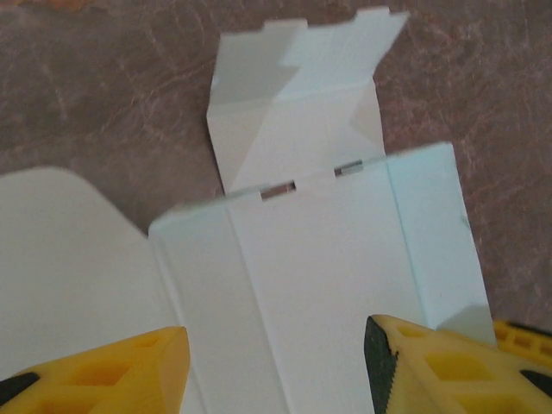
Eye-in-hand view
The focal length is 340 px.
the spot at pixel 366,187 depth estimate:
7.9 in.
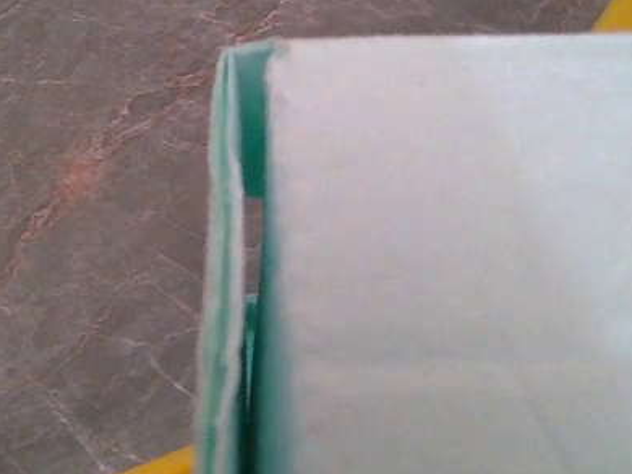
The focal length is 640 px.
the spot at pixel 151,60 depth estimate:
7.2 in.
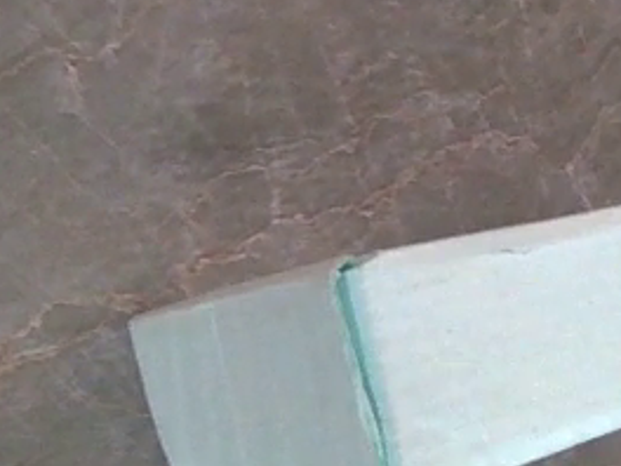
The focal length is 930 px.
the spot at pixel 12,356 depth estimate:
8.5 in.
